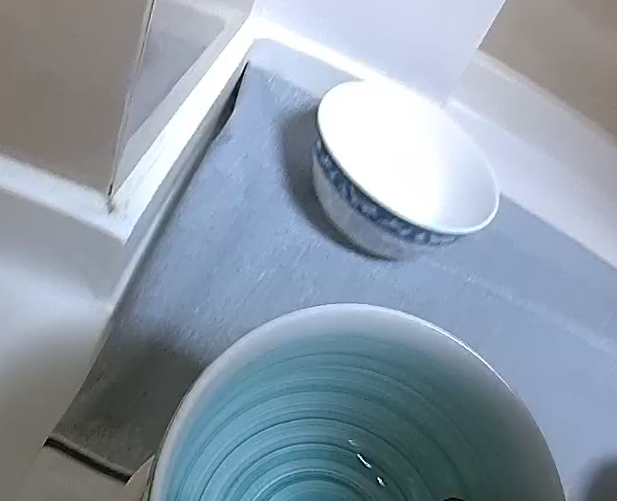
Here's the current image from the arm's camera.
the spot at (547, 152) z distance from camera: 59 centimeters.
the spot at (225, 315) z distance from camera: 31 centimeters.
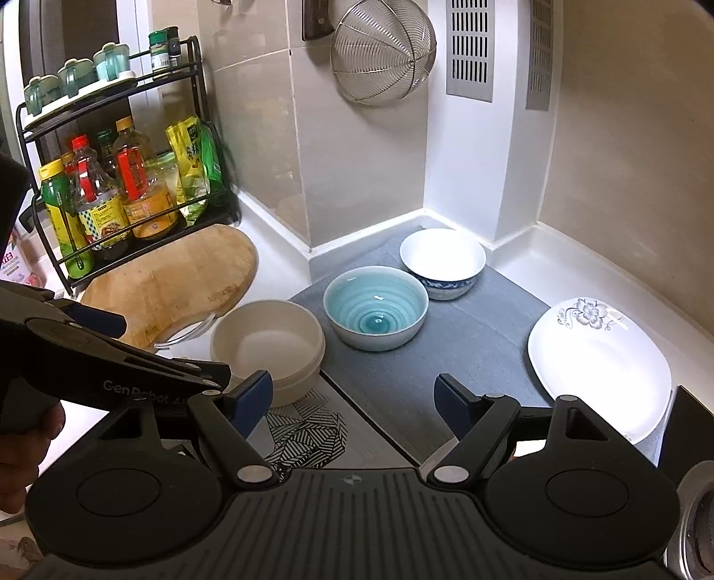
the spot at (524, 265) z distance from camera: 50 centimeters.
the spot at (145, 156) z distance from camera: 57 centimeters.
